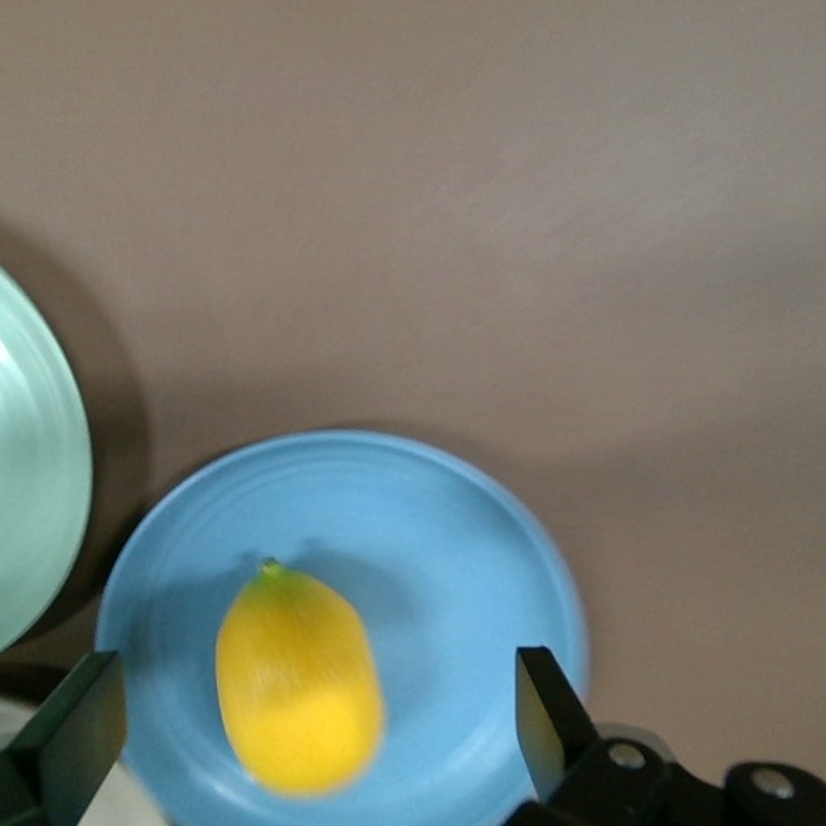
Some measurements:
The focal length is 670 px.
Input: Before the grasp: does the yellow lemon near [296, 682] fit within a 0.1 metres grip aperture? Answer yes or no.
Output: Yes.
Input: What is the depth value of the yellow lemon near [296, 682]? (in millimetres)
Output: 235 millimetres.
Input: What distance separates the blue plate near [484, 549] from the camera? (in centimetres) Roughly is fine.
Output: 28 centimetres.
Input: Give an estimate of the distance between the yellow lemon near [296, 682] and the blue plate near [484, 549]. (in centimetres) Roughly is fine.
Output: 10 centimetres.
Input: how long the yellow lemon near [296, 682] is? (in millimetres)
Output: 86 millimetres.
